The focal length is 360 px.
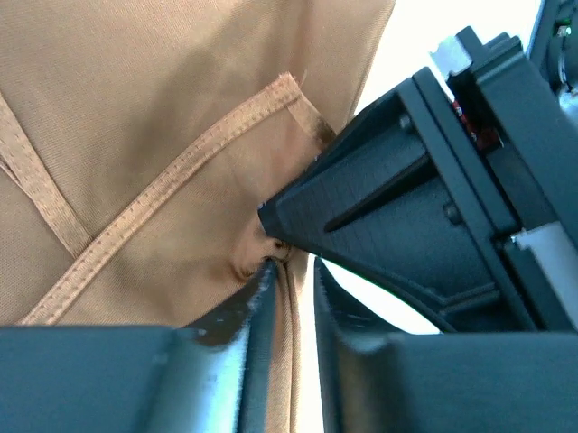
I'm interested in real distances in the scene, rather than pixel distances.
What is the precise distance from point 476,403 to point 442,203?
78 millimetres

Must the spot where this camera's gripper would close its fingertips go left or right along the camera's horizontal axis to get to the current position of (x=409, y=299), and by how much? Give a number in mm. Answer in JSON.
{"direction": "right", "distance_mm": 35}

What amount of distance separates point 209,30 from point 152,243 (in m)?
0.08

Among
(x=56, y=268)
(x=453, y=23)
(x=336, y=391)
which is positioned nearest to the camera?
(x=336, y=391)

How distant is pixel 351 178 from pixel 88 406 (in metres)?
0.10

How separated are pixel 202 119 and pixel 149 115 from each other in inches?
0.77

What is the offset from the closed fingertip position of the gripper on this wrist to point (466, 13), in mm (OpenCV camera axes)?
(105, -142, 61)

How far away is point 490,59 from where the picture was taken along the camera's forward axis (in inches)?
2.86

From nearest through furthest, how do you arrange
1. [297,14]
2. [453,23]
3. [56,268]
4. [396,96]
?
[396,96], [56,268], [297,14], [453,23]

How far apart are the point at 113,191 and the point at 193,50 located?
0.06 metres

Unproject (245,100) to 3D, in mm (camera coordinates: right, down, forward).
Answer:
(-20, -47, 142)

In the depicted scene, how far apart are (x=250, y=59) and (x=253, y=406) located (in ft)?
0.40

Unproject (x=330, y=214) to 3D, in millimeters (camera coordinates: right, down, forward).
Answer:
(13, -1, 123)

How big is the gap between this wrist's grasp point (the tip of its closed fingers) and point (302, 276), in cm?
1.1

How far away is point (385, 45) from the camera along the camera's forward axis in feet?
0.59

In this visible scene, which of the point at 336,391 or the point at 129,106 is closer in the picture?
the point at 336,391

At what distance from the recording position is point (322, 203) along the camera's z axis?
0.411 feet

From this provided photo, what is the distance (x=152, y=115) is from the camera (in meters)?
0.12

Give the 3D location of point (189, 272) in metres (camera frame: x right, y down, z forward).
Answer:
(-0.042, 0.022, 0.143)

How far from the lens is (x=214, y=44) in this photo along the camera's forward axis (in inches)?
5.15

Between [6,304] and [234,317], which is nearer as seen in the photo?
[234,317]

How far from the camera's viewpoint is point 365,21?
0.15 meters

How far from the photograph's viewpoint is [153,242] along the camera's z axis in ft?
0.44

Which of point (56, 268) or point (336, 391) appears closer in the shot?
point (336, 391)

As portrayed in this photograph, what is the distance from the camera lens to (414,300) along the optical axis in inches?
3.92

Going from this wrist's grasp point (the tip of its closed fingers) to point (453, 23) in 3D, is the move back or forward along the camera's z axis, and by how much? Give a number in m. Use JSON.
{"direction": "forward", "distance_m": 0.056}

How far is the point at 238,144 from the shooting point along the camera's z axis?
0.468ft
